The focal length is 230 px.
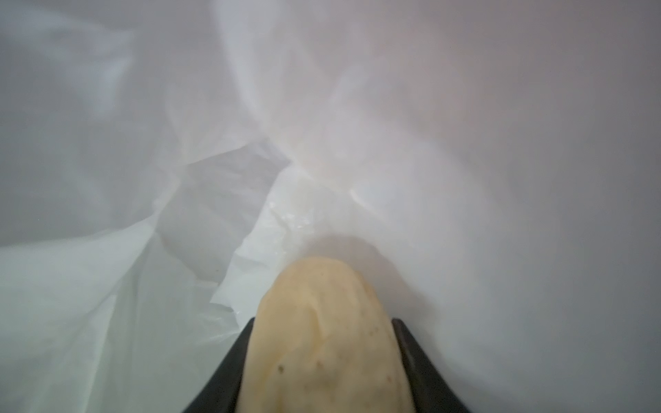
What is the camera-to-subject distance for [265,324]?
0.112m

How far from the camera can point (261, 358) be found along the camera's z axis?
9.9 cm

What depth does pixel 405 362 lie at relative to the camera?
73 millimetres

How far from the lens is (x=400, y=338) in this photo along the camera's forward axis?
0.080 metres

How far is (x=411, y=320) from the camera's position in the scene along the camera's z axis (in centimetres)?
14.8

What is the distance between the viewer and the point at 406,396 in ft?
0.296

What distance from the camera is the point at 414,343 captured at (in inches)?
3.08

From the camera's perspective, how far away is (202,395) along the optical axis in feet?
0.193

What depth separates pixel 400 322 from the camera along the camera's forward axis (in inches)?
3.49
